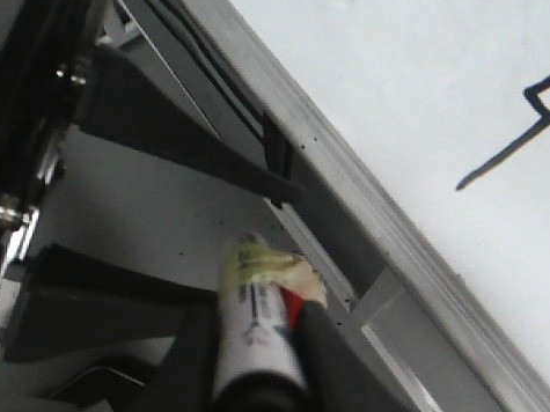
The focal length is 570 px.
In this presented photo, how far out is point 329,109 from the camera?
249mm

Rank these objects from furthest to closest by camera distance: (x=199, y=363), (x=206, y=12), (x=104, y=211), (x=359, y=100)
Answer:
(x=104, y=211) > (x=206, y=12) > (x=359, y=100) > (x=199, y=363)

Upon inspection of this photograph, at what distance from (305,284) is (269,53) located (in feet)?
0.525

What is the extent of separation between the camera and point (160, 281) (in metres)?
0.171

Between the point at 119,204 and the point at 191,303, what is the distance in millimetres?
1102

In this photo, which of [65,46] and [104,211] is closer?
[65,46]

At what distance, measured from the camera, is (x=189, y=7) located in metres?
0.284

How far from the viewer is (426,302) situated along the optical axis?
231 millimetres

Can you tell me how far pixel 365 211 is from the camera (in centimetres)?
24.2

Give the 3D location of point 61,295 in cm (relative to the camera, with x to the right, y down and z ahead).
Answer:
(-5.3, 2.2, 13.9)

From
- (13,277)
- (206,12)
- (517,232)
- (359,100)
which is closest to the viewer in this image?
(13,277)

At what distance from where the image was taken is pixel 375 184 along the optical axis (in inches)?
9.47

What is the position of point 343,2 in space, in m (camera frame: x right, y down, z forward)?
(0.028, -0.085, 0.237)

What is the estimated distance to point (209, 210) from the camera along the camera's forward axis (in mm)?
1210

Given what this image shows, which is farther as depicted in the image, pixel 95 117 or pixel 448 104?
pixel 448 104

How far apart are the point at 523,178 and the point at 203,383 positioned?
0.163m

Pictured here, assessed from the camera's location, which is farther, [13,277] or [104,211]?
[104,211]

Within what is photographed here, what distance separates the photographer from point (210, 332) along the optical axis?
0.100 meters

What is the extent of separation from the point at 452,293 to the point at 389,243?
1.21 inches

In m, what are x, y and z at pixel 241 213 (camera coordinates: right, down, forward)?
(-0.072, 0.016, 1.203)

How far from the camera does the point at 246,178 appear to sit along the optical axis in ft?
0.523

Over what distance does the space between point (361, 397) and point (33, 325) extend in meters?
0.092
